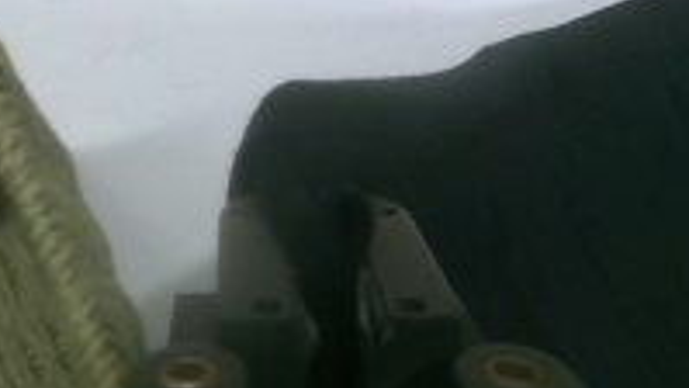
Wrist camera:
Operator: The point at <285, 323> vs the point at <351, 81>: is the first one nearer the camera?
Robot: yes
Operator: In this picture, how far from the camera is the point at <278, 365>? [centimeters]
Robot: roughly 8.1 centimeters
Operator: 62 centimeters — is the point at <136, 171> closer than that to the camera?
Robot: yes
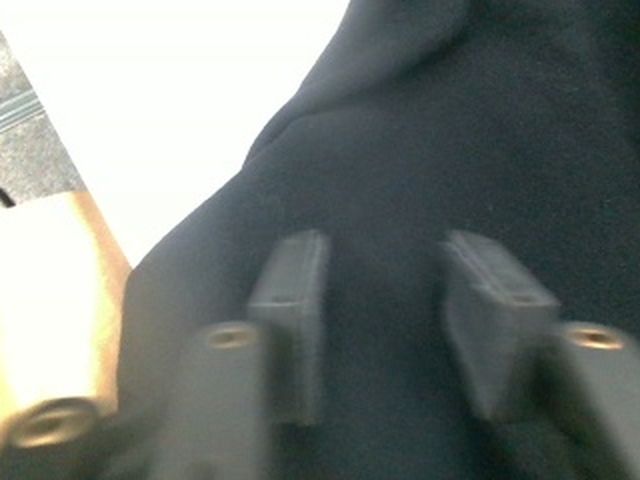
Operator: The point at <51, 133> vs the point at <183, 259>: is the first one nearer the camera?
Robot: no
Operator: In this picture, how far from the camera is the point at <419, 291>? [centimeters]
Robot: roughly 12.7 centimeters
Operator: 3 centimeters — is the point at <533, 329> closer than that to the camera?
Robot: no
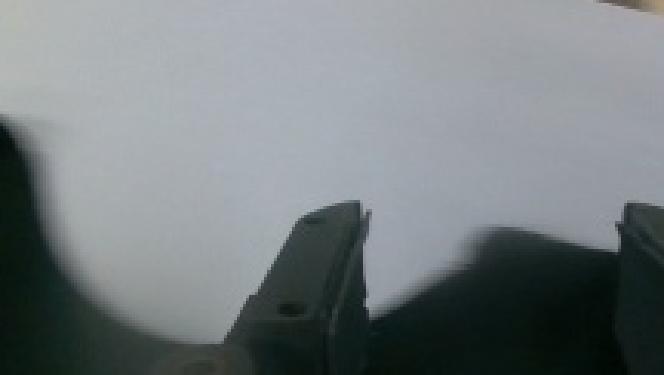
Operator: The point at <521, 348> vs the point at <382, 244>: is the first one nearer the camera?
Robot: yes
Operator: In this picture, how far from the camera is the point at <185, 10>? [centimeters]
Robot: roughly 21.4 centimeters
Operator: 29 centimeters — is the point at <192, 47> closer than that to the camera?
Robot: yes
